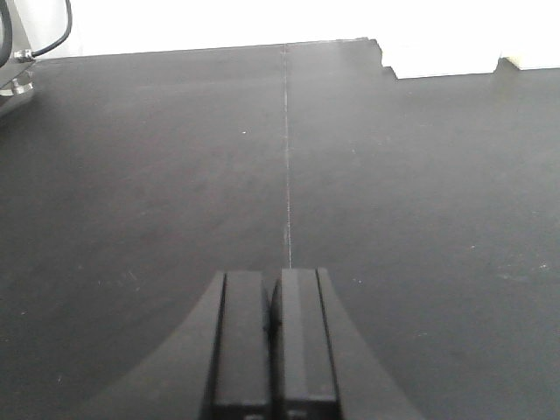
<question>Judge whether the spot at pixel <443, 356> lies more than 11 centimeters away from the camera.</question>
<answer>Yes.</answer>
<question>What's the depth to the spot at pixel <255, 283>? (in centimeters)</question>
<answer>About 10.3 centimeters.</answer>
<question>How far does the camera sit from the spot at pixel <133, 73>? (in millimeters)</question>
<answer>About 695 millimeters.</answer>
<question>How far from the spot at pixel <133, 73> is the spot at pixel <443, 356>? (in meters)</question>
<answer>About 0.614 meters.</answer>
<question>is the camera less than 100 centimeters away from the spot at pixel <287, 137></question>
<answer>Yes.</answer>
